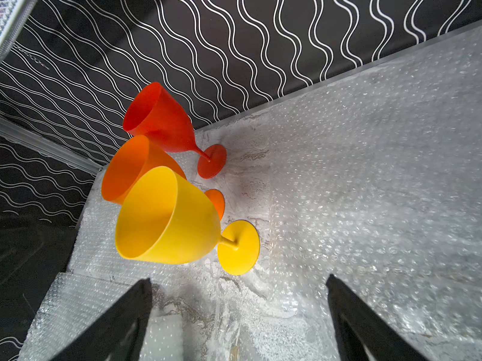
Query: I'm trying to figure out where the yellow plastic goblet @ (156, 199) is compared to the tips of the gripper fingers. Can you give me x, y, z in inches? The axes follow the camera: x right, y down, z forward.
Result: (-3.9, -1.1, 5.2)
